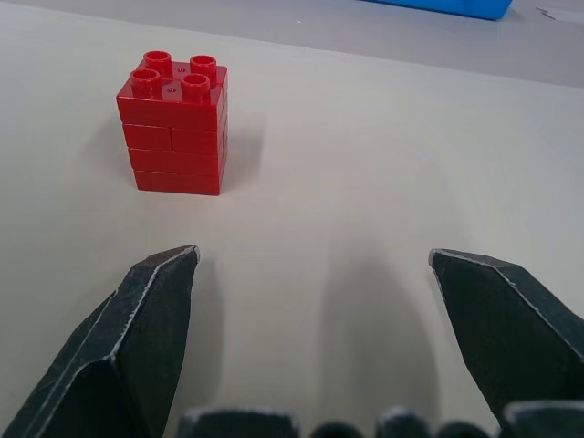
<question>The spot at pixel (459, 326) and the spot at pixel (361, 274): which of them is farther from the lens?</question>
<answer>spot at pixel (361, 274)</answer>
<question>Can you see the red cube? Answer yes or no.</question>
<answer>Yes</answer>
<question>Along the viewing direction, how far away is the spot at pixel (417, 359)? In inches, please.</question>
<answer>3.9</answer>
